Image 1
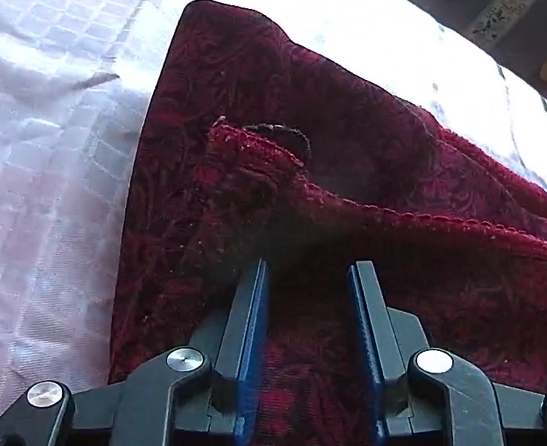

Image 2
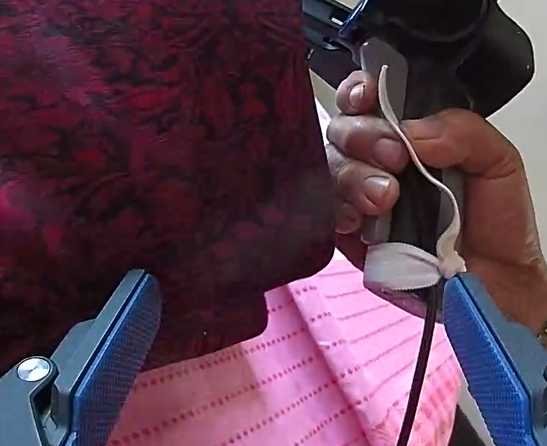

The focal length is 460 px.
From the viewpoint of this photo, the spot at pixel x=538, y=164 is 137 centimetres away.
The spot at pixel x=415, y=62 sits 20 centimetres from the camera.
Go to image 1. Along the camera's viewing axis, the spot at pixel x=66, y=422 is 7 centimetres out.
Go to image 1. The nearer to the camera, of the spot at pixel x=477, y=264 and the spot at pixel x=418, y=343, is the spot at pixel x=418, y=343.
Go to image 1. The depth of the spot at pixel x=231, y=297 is 11 centimetres.
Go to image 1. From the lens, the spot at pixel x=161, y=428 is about 7 centimetres away.
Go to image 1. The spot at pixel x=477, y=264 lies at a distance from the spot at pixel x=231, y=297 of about 9 centimetres.
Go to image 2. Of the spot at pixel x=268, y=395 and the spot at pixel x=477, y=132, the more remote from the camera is the spot at pixel x=268, y=395.
